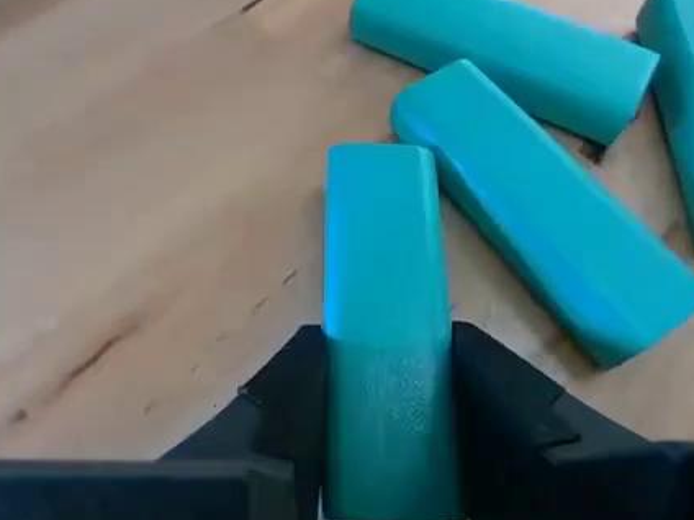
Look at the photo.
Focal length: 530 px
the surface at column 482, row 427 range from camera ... 3 in
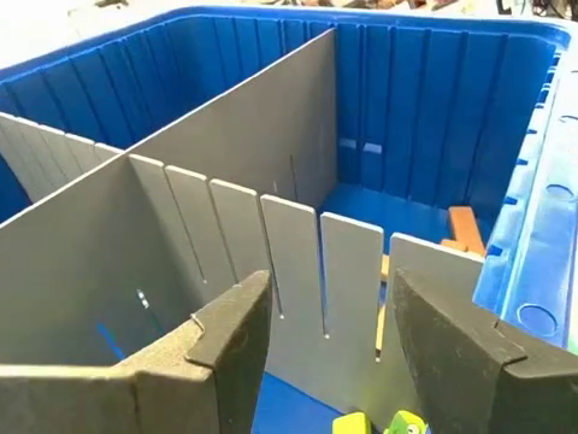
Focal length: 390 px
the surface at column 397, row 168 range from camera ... 15 in
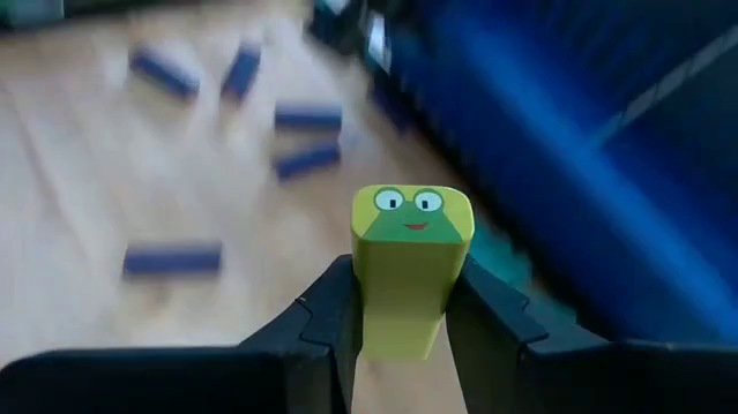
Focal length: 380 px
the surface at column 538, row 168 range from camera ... 12 in
